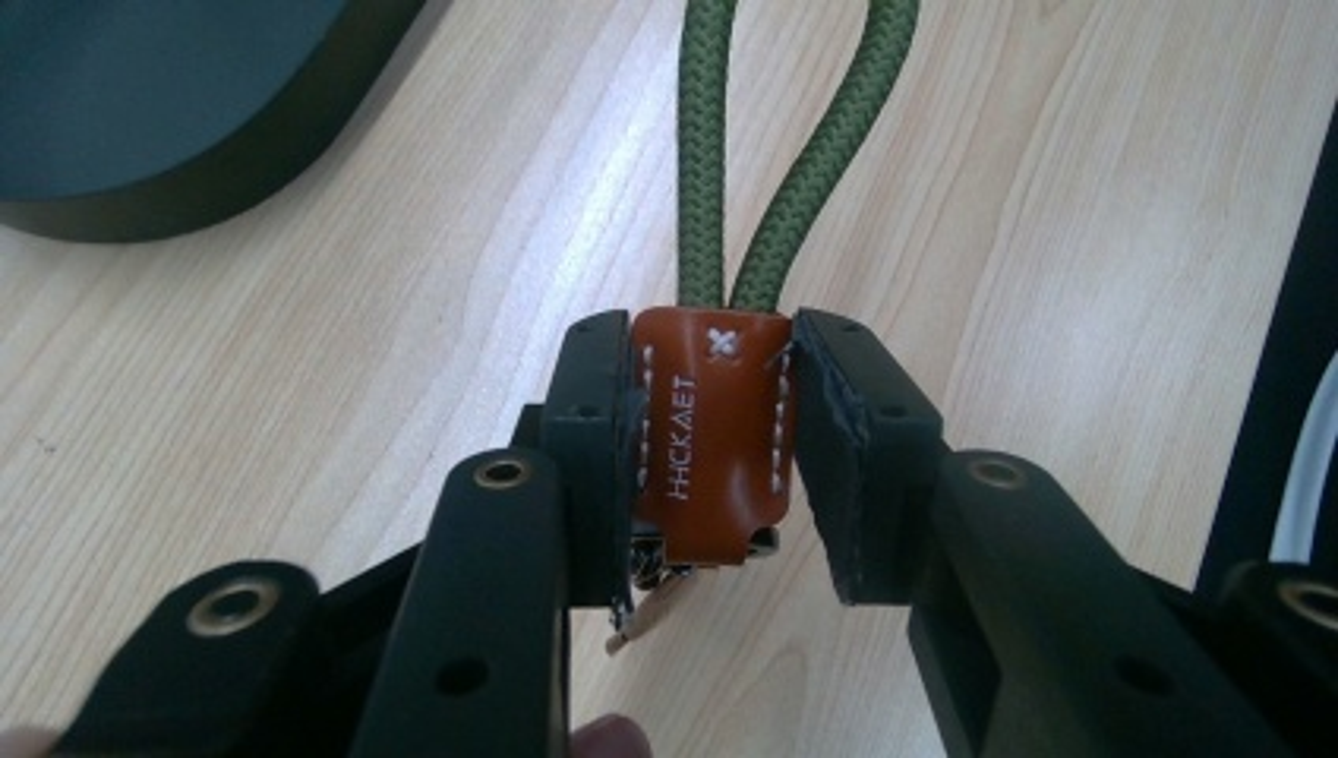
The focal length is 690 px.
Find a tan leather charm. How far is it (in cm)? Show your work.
Pixel: (711, 355)
Edges: (711, 312), (720, 565)
Apparent size = √((720 - 711)² + (565 - 312)²) = 253 px
Physical size ≈ 3.6 cm
Distance from the camera = focal length × physical size / apparent size = 690 × 3.6 / 253 = 9.8 cm
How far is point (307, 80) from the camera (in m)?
0.19
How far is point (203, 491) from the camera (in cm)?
18.9
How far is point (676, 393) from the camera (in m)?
0.10
